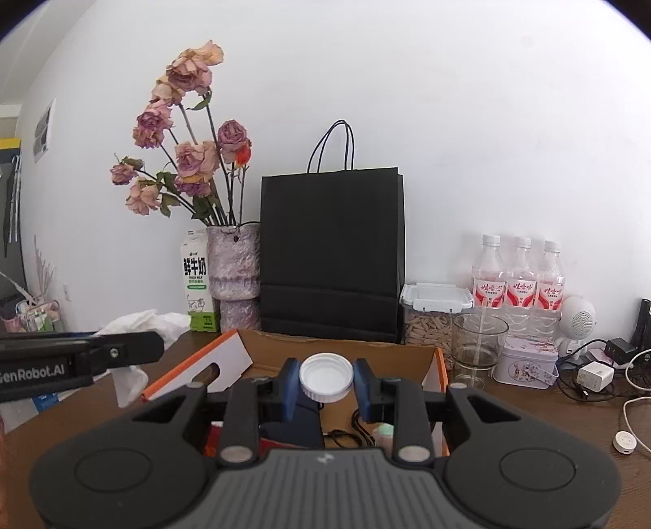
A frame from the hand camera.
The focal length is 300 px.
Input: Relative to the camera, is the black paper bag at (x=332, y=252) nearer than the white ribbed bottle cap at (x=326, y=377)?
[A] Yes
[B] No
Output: B
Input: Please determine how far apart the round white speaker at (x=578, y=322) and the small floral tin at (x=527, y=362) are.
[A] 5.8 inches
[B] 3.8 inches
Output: A
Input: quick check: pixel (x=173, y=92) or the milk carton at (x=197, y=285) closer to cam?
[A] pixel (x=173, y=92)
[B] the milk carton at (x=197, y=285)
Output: A
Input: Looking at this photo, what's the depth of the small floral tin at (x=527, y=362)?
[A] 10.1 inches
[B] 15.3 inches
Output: B
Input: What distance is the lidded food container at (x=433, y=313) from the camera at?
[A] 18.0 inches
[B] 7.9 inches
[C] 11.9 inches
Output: A
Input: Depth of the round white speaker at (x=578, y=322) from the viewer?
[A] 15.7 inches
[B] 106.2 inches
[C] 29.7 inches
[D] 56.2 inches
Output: A
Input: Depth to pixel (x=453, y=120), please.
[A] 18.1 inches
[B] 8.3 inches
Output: A
